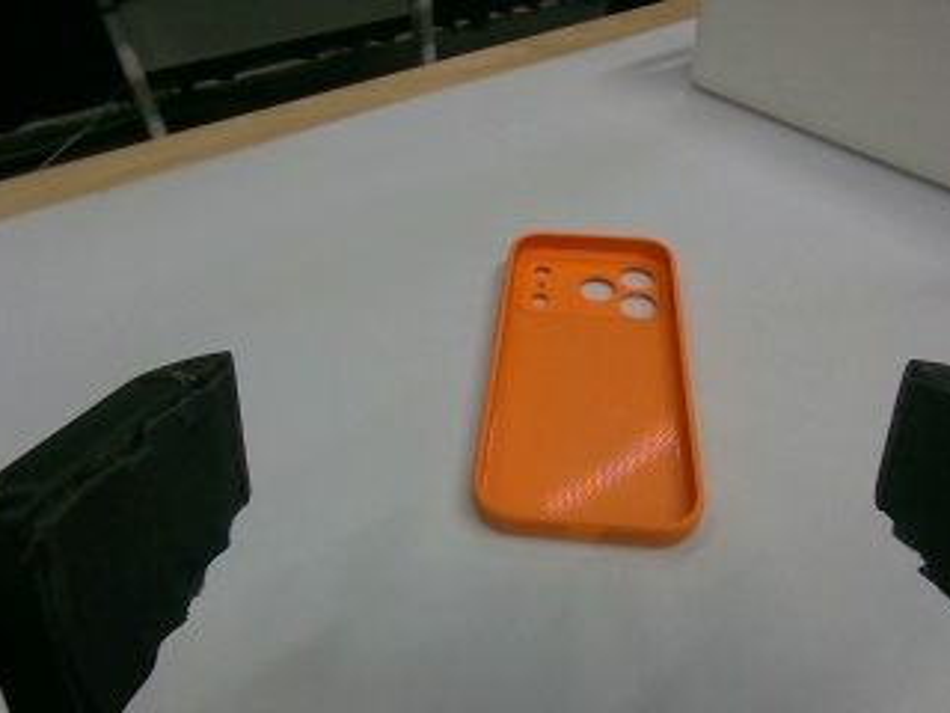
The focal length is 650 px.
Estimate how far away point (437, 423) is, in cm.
24.2
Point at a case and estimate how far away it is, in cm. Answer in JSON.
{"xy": [592, 393], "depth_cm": 24.8}
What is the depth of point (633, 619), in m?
0.189
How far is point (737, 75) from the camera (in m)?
0.422
